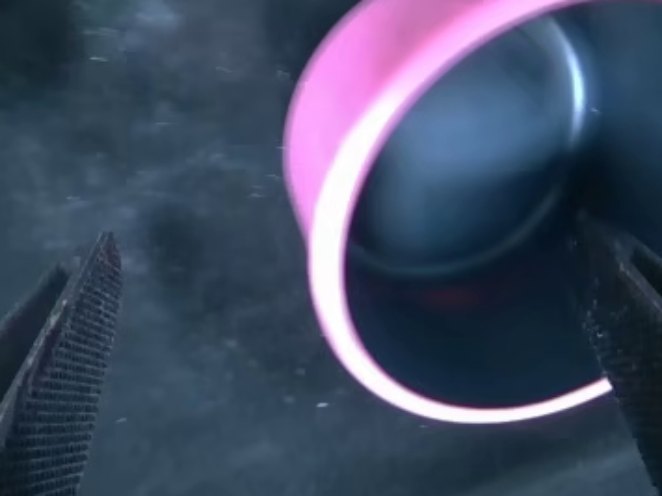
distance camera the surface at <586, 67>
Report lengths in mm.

roughly 150 mm

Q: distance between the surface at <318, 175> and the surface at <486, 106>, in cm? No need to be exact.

roughly 7 cm

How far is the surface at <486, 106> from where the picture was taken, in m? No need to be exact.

roughly 0.15 m

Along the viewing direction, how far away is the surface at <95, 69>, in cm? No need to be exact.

roughly 13 cm

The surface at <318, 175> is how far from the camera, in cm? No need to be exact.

roughly 10 cm

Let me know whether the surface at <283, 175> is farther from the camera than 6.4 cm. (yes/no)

yes

